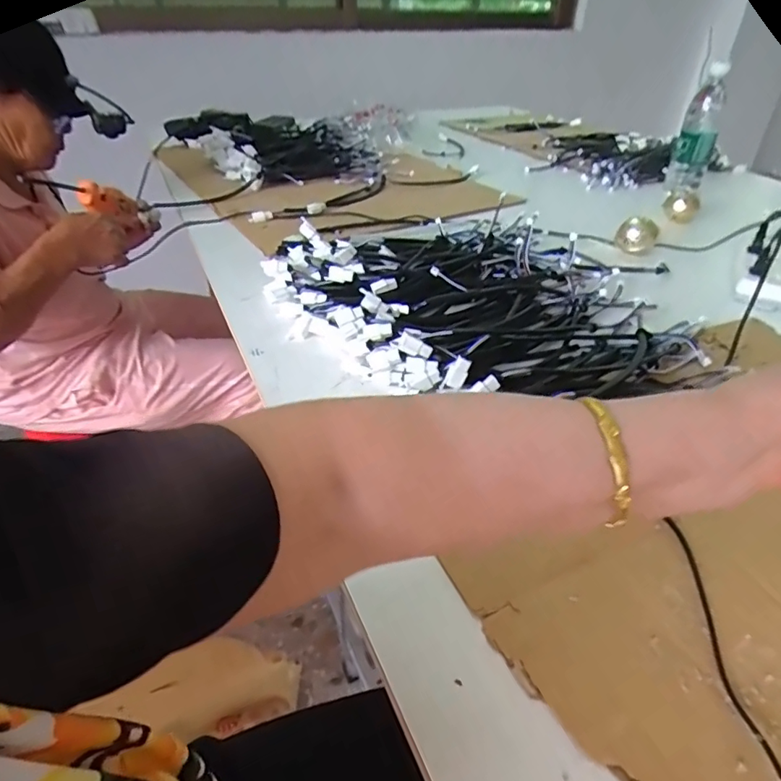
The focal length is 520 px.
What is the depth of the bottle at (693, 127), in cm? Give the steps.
Edges: (723, 60), (680, 190)
Real size ≈ 26.3 cm
Size in the image = √((723 − 680)² + (190 − 60)²) = 137 px
Distance from the camera = focal length × real size / size in the image = 520 × 26.3 / 137 = 99.8 cm
